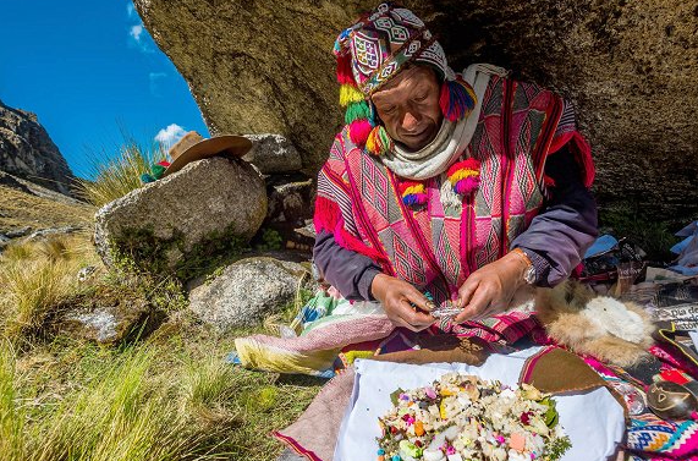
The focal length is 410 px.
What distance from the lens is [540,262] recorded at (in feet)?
5.84

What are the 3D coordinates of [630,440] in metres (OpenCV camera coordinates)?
(1.08, 0.81, 1.53)

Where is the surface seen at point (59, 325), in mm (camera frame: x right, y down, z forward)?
(-2470, 816, 3588)

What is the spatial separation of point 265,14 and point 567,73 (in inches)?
85.2

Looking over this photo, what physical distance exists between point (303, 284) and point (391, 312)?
1.99m

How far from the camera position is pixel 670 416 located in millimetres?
1567

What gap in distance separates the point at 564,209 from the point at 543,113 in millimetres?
476

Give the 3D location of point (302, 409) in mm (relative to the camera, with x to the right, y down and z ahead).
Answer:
(-271, 1052, 2416)

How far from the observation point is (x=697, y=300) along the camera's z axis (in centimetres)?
238

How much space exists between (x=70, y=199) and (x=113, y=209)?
24.8 metres

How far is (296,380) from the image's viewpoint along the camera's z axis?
2681 millimetres

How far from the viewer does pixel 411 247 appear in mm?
2088

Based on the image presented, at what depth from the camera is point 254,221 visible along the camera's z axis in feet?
14.1

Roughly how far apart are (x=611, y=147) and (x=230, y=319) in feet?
10.8

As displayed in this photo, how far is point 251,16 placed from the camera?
3.22 meters

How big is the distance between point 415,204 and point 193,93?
3.64 meters

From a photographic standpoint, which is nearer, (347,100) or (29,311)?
(347,100)

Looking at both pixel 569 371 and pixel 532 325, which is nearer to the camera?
pixel 569 371

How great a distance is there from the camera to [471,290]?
1731 millimetres

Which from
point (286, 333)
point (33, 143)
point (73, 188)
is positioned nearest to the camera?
point (286, 333)

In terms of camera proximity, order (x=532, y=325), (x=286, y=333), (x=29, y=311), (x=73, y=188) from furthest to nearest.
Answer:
(x=73, y=188) → (x=29, y=311) → (x=286, y=333) → (x=532, y=325)

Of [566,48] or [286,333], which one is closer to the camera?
[566,48]

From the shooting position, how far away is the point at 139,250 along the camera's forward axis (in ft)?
12.7
